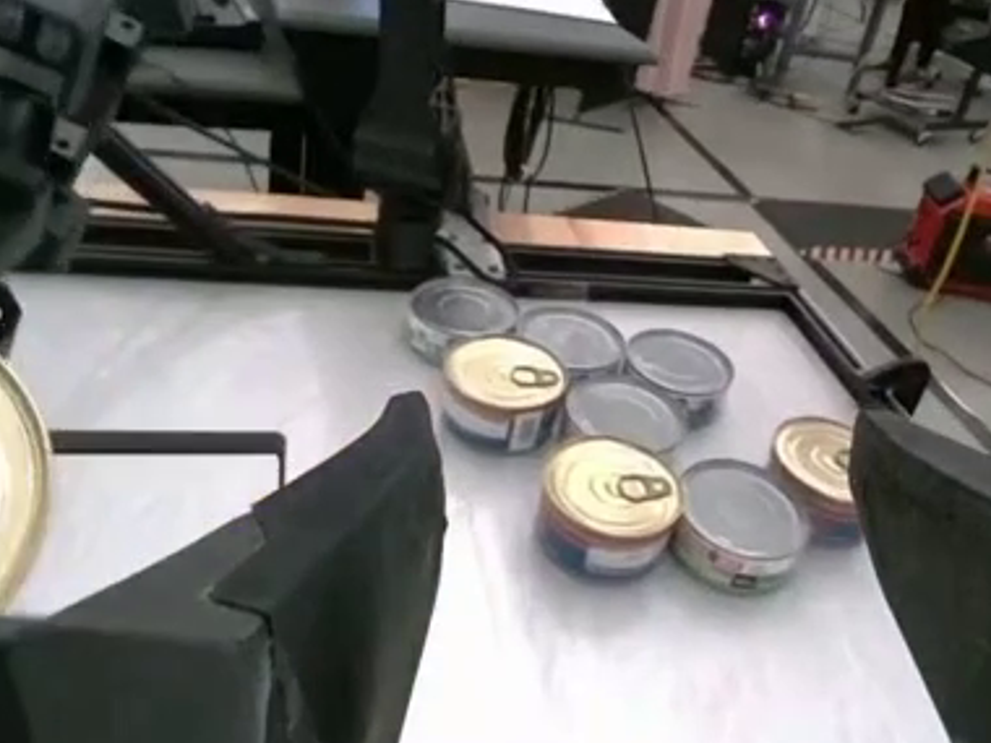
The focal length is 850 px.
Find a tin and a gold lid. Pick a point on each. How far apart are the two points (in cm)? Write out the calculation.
Tin: at (739, 538), depth: about 49.8 cm
Gold lid: at (611, 488), depth: about 50.2 cm
Difference across the image: about 8.1 cm
Depth difference = 50.2 - 49.8 = 0.4 cm
Total distance = sqrt(difference across the image^2 + depth difference^2) = sqrt(8.1^2 + 0.4^2) = 8.1 cm
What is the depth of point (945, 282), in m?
2.985
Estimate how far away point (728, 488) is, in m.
0.537
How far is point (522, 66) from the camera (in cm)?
104.3
